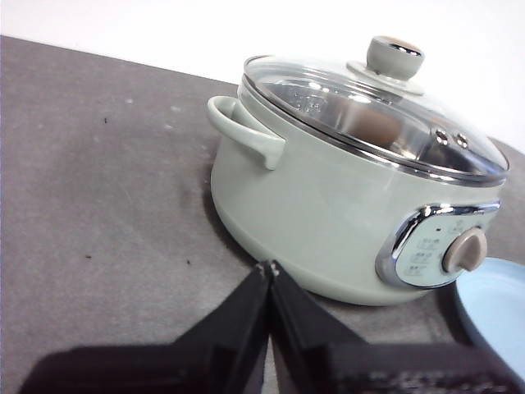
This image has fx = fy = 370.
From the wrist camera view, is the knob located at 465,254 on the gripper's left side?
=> no
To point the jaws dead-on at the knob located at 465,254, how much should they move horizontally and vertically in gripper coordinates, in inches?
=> 5.5 in right / 2.3 in down
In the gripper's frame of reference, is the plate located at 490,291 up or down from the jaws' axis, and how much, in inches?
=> 6.0 in down
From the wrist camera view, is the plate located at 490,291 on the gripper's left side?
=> no
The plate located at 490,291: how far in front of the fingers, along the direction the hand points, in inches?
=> 8.2 in
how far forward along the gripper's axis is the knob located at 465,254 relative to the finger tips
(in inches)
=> 4.7 in
